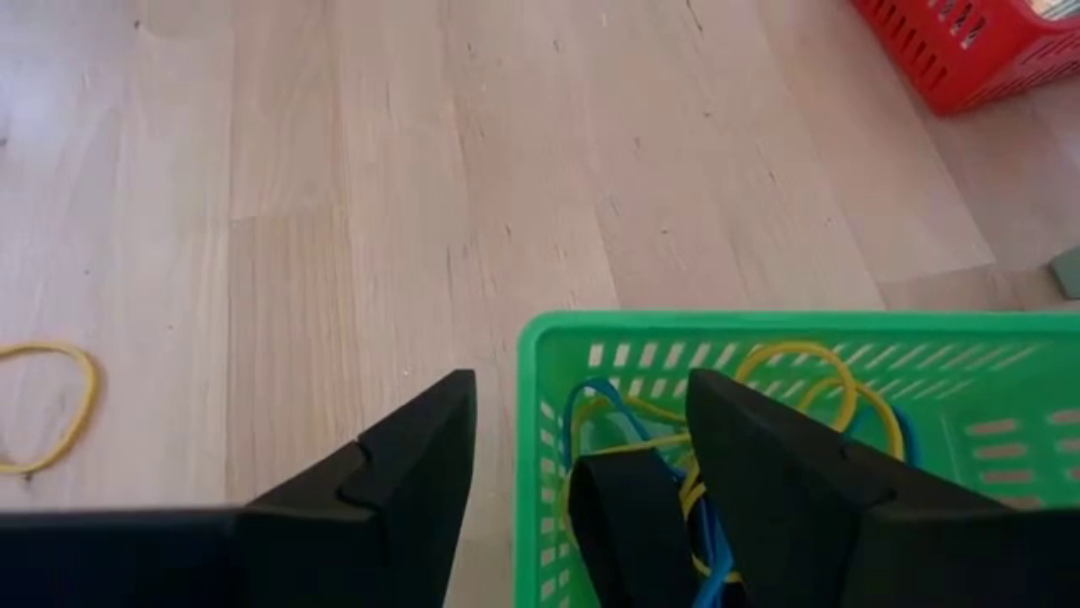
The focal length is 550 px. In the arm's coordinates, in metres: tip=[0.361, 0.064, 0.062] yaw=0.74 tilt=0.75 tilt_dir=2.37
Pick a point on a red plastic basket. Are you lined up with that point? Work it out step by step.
Red plastic basket: at (976, 49)
Where the gripper would land if it went straight down: (584, 443)
Error right in the image ≈ 0.141 m
Error up in the image ≈ 0.134 m
Image right, in the arm's axes = (cos(yaw), sin(yaw)) = (cos(0.74), sin(0.74)) = (0.738, 0.674)
Image up, in the arm's axes = (-sin(yaw), cos(yaw)) = (-0.674, 0.738)
Move = error right × image right + error up × image up = 0.141 × (0.738, 0.674) + 0.134 × (-0.674, 0.738) = (0.014, 0.194) m
Goal = tip + move = (0.361, 0.064) + (0.014, 0.194) = (0.375, 0.258) m
Distance to move = √(0.014² + 0.194²) = 0.195 m
Lined up (within 0.02 m)? 0.195 ≥ 0.02, so no
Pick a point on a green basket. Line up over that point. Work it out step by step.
Green basket: at (976, 370)
Where the gripper would land if it went straight down: (584, 443)
Error right in the image ≈ 0.109 m
Error up in the image ≈ 0.017 m
Image right, in the arm's axes = (cos(yaw), sin(yaw)) = (cos(0.74), sin(0.74)) = (0.738, 0.674)
Image up, in the arm's axes = (-sin(yaw), cos(yaw)) = (-0.674, 0.738)
Move = error right × image right + error up × image up = 0.109 × (0.738, 0.674) + 0.017 × (-0.674, 0.738) = (0.069, 0.086) m
Goal = tip + move = (0.361, 0.064) + (0.069, 0.086) = (0.430, 0.150) m
Distance to move = √(0.069² + 0.086²) = 0.110 m
Lined up before moving (within 0.02 m)? 0.110 ≥ 0.02, so no
